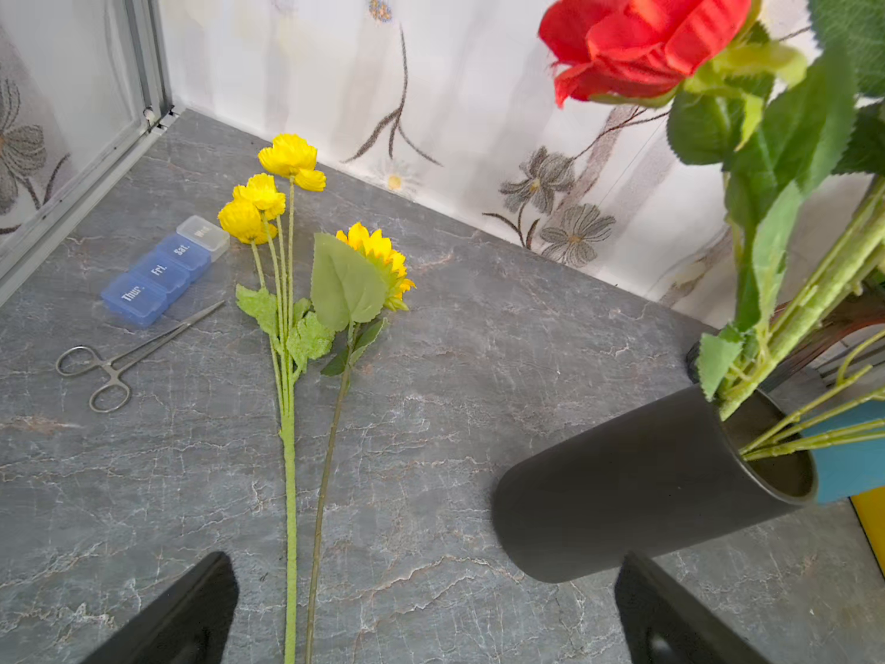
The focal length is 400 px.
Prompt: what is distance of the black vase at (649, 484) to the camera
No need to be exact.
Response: The black vase at (649, 484) sits about 22 centimetres away.

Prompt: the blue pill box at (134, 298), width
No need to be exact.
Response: About 4 centimetres, judging by the image.

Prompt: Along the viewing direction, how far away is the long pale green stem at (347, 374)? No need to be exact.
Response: 35 centimetres or so.

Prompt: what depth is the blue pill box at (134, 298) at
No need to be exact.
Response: Roughly 32 centimetres.

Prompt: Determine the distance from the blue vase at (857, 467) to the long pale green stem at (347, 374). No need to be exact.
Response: ~61 centimetres

